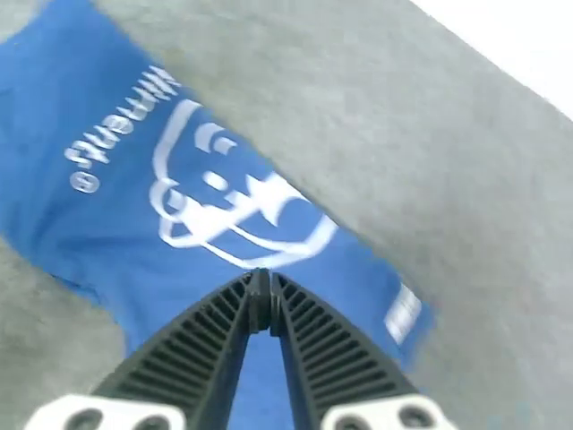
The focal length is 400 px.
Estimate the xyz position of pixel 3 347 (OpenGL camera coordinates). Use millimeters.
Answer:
(-183, -82, -251)

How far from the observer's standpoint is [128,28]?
0.29m

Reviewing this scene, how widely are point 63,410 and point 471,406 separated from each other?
30.4cm

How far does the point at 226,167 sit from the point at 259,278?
17.0cm

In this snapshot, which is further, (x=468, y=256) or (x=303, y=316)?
(x=468, y=256)

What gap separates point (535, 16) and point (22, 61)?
1.259ft

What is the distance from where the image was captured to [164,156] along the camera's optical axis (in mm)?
282

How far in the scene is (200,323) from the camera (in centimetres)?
10.6

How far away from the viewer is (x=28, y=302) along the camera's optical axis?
0.843ft

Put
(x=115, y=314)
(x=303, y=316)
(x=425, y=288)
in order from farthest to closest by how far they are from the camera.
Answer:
(x=425, y=288) > (x=115, y=314) > (x=303, y=316)

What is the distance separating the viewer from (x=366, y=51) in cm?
31.8

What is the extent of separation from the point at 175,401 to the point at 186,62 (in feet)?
0.87

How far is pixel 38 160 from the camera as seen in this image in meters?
0.27

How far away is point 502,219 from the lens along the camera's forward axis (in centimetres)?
32.0

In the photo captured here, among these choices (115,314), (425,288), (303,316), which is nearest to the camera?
(303,316)

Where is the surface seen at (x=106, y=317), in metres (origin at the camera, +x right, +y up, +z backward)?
(-0.123, -0.066, -0.263)

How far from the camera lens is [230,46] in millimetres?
299

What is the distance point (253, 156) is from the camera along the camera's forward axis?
0.959ft

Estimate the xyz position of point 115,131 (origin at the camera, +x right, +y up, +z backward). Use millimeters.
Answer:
(-124, 58, -278)

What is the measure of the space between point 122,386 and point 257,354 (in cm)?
20.2

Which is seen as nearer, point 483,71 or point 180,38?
point 180,38

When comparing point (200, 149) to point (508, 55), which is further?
point (508, 55)

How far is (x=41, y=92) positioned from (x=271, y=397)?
10.08 inches
